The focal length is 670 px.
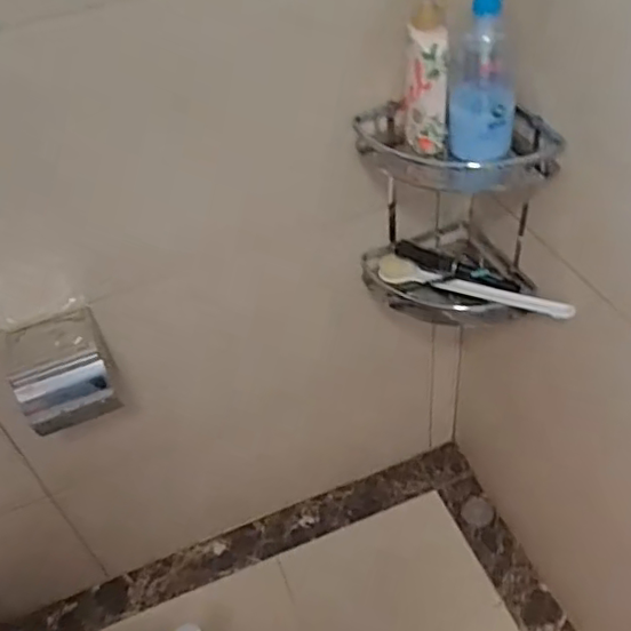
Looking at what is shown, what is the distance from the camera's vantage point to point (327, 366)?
141.5 cm

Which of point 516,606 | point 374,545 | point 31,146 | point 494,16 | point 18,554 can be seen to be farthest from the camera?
point 374,545

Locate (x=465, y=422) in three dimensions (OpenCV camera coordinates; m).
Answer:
(0.338, 0.240, 1.510)

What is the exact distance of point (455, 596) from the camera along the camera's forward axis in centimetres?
138.0

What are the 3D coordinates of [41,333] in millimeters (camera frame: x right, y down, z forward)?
(-376, 24, 922)

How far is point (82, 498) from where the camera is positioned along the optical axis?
1242 millimetres

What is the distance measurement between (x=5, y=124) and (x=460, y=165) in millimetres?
682

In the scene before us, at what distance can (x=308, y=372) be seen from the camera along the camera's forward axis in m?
1.410

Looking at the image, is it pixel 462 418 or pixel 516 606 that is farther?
pixel 462 418

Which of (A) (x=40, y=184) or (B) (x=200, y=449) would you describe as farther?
(B) (x=200, y=449)

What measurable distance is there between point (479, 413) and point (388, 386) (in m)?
0.206

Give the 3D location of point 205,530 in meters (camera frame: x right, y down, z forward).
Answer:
(-0.238, 0.465, 1.450)

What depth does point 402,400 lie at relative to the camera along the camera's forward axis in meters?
1.489

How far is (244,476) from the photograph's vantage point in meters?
1.460

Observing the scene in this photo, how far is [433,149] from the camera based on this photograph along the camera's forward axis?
928mm

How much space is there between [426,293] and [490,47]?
406mm

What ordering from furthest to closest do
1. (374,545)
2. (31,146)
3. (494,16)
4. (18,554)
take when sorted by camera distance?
(374,545)
(18,554)
(31,146)
(494,16)

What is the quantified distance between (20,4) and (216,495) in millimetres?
985

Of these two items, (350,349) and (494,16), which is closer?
(494,16)

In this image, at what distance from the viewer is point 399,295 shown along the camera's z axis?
3.637 ft

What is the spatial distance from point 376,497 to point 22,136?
3.333 ft

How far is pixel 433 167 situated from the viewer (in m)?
0.956

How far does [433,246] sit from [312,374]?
40.4 centimetres
